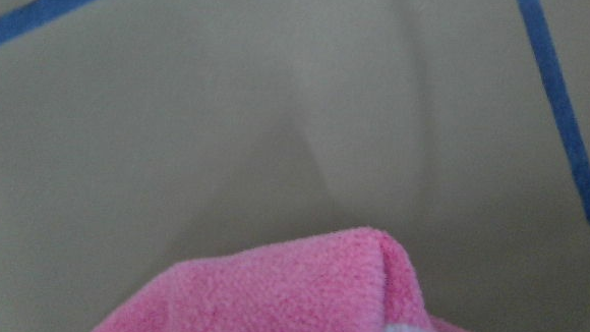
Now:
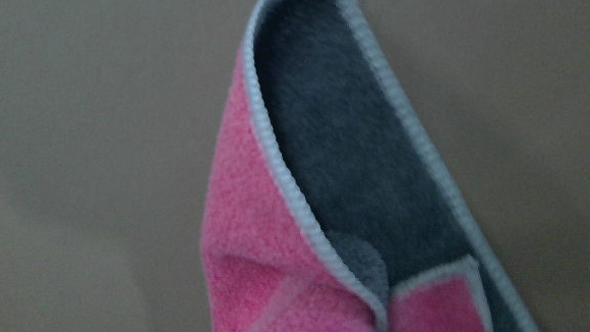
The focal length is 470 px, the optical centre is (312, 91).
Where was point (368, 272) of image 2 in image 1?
out of view
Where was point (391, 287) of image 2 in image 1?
out of view
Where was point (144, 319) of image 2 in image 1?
out of view
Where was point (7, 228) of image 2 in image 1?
out of view
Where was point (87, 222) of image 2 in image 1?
out of view
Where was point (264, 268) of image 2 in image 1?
out of view
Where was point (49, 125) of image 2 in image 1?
out of view
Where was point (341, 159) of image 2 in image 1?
out of view
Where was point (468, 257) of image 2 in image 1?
out of view
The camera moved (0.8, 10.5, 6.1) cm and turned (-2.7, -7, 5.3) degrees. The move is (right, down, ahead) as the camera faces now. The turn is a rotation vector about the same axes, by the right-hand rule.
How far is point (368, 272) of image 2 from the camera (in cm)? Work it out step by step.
In image 1: out of view, so can't triangulate
Estimated depth ≈ 16.7 cm
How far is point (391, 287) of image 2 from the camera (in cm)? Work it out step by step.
In image 1: out of view, so can't triangulate
Estimated depth ≈ 17.2 cm
